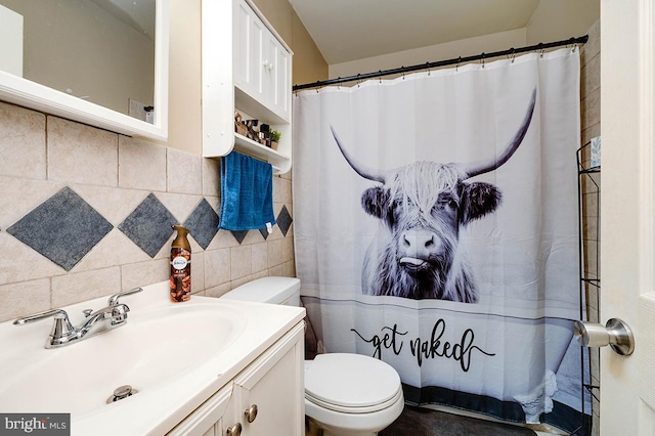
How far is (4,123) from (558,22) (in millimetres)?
2427

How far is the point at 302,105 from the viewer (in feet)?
5.62

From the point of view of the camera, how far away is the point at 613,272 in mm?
460

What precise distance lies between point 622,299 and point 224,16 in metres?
1.40

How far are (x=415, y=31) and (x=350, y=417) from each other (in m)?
2.47

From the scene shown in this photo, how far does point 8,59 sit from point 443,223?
159 cm

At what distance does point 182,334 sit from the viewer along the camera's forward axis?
76 cm

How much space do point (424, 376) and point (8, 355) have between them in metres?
1.67

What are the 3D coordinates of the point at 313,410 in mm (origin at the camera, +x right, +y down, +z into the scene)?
(-54, 757, 1050)

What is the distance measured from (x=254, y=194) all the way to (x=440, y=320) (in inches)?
47.1

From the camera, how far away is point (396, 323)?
1.54m

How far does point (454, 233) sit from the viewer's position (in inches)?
56.2

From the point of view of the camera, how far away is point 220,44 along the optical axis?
1041mm

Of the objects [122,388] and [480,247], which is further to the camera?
[480,247]

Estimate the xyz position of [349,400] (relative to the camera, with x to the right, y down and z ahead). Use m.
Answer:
(0.08, 0.70, 1.02)

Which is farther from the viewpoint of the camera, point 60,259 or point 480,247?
point 480,247

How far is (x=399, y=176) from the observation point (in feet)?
4.96

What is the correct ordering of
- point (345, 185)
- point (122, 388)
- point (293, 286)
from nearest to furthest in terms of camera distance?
point (122, 388), point (293, 286), point (345, 185)

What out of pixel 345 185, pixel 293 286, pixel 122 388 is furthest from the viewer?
pixel 345 185

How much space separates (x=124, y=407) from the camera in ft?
1.31

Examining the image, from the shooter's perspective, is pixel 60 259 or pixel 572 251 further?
pixel 572 251

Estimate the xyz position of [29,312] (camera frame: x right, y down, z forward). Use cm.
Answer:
(-67, 21, 60)

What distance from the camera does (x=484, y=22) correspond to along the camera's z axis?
1.94 meters
